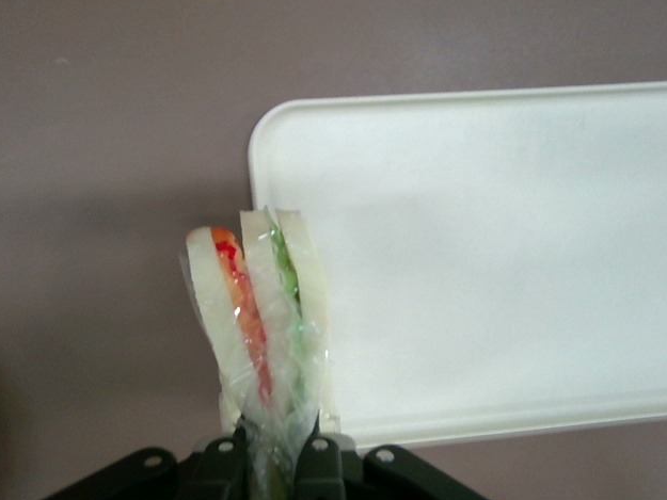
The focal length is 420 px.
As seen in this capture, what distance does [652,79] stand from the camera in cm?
28.5

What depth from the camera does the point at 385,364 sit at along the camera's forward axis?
1.048 ft

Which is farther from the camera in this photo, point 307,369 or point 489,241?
point 489,241

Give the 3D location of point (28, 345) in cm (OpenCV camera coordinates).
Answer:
(-22.1, 7.0, 30.0)

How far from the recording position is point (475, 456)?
348 mm

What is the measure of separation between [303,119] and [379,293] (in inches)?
5.26

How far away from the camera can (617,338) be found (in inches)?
13.01

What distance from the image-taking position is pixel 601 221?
306 millimetres

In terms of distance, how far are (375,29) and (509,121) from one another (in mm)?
110

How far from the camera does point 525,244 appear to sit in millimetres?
306

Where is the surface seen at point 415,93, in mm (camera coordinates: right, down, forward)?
(55, -105, 277)

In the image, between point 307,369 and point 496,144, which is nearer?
point 307,369

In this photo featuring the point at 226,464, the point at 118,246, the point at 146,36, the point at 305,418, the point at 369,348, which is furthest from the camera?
the point at 369,348

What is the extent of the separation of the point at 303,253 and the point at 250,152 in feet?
0.407

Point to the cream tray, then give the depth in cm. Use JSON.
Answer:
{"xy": [494, 258], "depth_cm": 30.7}

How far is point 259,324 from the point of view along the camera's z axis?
0.482 ft

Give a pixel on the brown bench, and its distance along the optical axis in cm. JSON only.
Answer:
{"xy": [122, 119], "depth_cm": 26.9}

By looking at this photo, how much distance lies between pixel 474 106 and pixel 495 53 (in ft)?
0.117

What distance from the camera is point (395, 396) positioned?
0.327 meters
